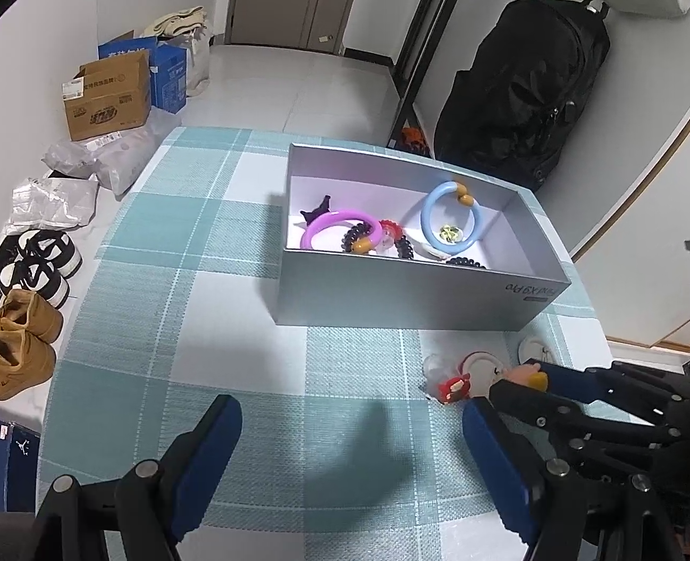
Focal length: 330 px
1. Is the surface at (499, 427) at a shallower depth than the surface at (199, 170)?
Yes
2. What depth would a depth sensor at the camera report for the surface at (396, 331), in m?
~0.201 m
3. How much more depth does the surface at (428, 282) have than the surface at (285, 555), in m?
~0.055 m
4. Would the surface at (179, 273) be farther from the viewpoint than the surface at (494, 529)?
Yes
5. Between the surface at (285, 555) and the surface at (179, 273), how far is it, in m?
~0.171 m
